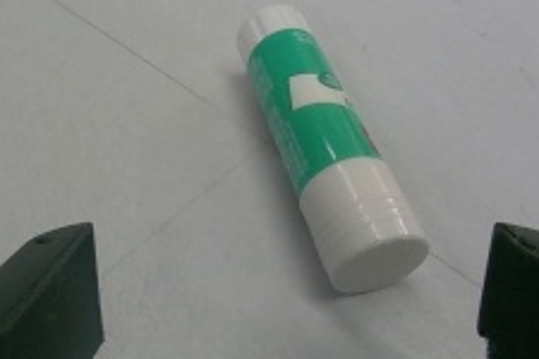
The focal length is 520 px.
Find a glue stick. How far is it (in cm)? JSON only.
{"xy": [355, 207], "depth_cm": 12.5}
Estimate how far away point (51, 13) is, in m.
0.215
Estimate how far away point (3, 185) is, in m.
0.165
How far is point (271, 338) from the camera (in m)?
0.134
